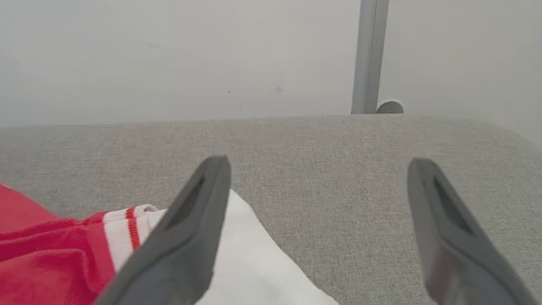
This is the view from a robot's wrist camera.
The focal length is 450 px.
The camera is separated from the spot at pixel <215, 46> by 55.5 cm.
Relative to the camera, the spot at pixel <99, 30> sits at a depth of 52.8 cm.
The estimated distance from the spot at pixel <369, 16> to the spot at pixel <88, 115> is 38.6 cm.
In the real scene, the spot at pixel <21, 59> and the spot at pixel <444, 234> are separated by 56.6 cm, point to point.
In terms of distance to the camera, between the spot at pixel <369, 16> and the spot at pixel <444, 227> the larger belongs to the spot at pixel <369, 16>.
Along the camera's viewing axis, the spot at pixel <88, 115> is 58.4 cm out.
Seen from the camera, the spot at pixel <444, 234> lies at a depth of 8.3 cm.
